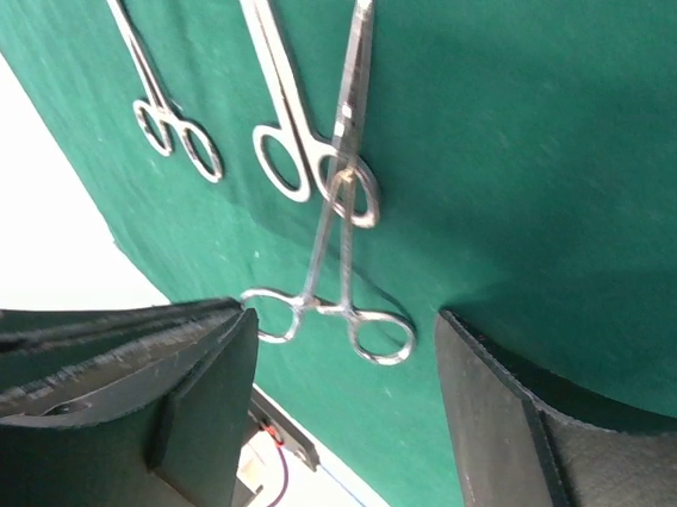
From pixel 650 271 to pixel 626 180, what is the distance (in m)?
0.02

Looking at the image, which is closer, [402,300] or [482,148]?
[482,148]

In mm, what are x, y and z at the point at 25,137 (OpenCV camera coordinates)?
(-326, -121, 494)

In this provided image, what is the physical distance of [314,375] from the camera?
0.942 ft

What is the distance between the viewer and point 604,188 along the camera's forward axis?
82 mm

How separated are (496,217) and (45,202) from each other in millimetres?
575

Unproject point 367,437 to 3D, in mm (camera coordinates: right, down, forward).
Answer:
(18, 114, 286)

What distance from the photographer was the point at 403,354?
176 millimetres

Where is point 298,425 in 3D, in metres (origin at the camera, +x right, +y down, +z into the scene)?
(-0.039, 0.167, 0.453)

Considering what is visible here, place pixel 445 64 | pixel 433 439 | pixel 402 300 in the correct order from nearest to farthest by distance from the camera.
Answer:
pixel 445 64
pixel 402 300
pixel 433 439

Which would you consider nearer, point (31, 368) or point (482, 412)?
point (482, 412)

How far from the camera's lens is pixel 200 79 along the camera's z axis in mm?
164

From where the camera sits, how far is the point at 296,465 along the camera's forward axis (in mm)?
624

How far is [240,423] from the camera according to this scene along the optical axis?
12.2 cm

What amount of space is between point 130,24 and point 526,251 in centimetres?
16.3

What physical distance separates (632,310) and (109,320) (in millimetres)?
144

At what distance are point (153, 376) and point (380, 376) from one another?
137 mm

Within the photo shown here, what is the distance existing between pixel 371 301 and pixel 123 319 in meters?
0.08

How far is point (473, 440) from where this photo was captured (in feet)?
0.33

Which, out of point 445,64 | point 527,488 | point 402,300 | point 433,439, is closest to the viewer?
point 527,488

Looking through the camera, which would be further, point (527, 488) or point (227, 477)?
point (227, 477)

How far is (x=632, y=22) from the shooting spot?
0.210 feet

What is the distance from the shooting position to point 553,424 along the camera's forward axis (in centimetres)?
6.1
